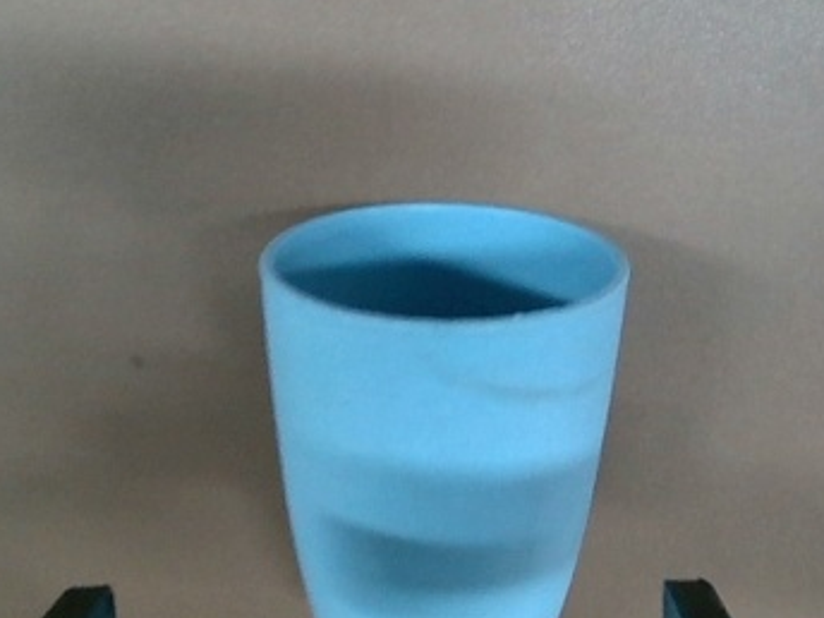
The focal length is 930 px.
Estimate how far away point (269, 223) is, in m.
0.230
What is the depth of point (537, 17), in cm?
21.5
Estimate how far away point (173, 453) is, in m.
0.248
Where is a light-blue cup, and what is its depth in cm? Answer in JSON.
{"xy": [439, 334], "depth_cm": 17.4}
